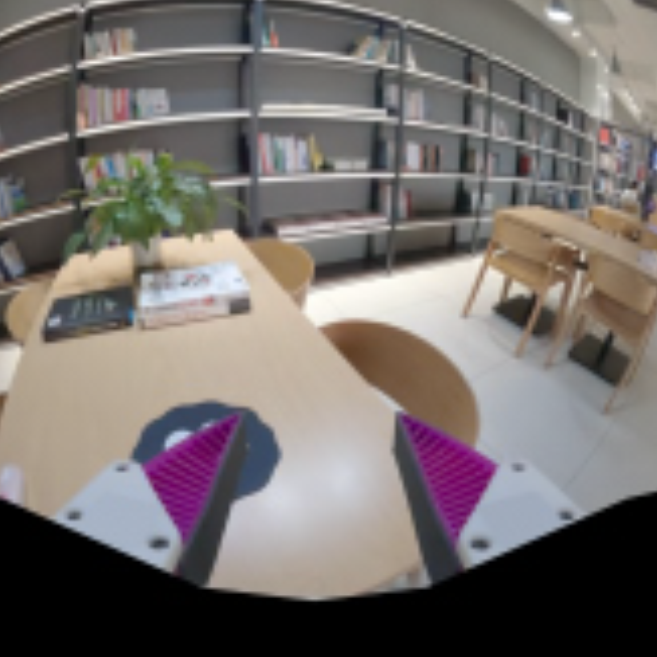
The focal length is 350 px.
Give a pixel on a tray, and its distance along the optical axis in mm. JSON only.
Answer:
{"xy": [259, 473], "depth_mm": 457}

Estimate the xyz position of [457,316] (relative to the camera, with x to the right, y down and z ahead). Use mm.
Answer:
(918, -68, 2403)

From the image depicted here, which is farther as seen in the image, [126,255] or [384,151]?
[384,151]

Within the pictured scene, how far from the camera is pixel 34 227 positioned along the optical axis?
1.68 meters

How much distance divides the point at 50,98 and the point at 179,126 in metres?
0.98

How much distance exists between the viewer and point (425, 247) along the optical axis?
3.42m

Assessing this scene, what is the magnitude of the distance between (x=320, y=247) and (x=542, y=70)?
382.1 centimetres

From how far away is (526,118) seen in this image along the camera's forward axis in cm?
310.1

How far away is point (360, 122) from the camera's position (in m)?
2.39

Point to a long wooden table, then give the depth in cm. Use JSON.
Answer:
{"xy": [126, 417], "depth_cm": 50.9}

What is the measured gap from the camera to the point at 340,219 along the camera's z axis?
101.43 inches

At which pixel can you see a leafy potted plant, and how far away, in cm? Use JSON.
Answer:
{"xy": [139, 203], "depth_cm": 76.1}

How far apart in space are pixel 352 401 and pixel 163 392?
332 mm

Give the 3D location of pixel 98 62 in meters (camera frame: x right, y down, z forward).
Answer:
(-1.282, -1.419, 1.189)

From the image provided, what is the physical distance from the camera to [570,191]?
419.6 centimetres

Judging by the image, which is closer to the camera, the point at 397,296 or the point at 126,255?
the point at 126,255

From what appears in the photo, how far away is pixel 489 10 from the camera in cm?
221.0

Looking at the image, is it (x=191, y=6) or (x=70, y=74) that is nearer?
(x=70, y=74)

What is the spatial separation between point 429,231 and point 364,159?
112.1 cm

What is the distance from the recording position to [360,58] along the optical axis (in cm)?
187.3
